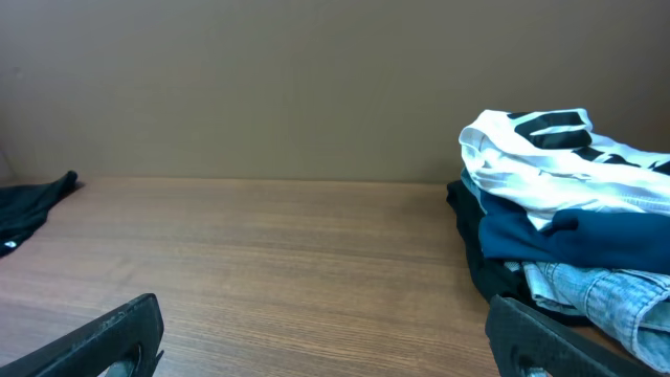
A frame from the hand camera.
point (575, 183) depth: 314 millimeters
point (20, 103) depth: 761 millimeters
point (134, 220) depth: 578 millimeters
